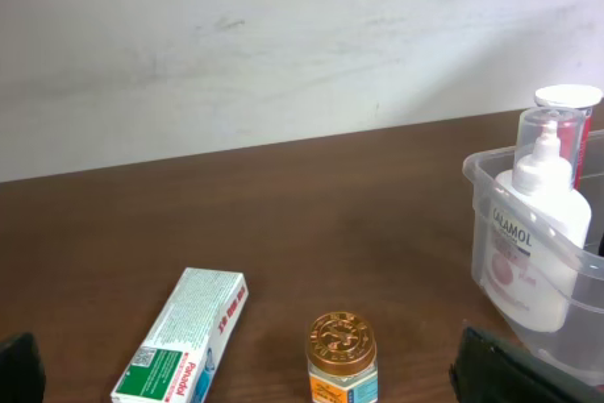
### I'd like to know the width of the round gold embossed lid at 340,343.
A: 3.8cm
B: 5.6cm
A: 3.8cm

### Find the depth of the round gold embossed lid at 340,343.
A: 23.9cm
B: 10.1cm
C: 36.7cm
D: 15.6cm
A: 23.9cm

